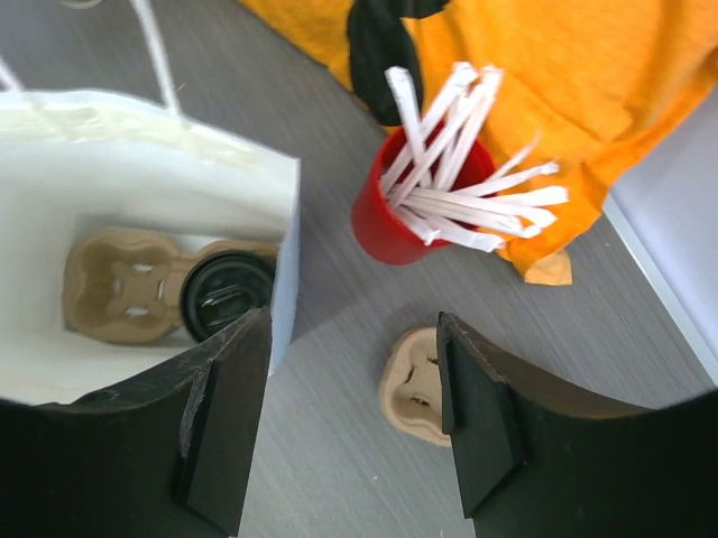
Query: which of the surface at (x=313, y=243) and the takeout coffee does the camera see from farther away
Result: the surface at (x=313, y=243)
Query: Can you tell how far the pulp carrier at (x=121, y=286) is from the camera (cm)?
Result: 45.0 centimeters
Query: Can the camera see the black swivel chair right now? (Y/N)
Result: N
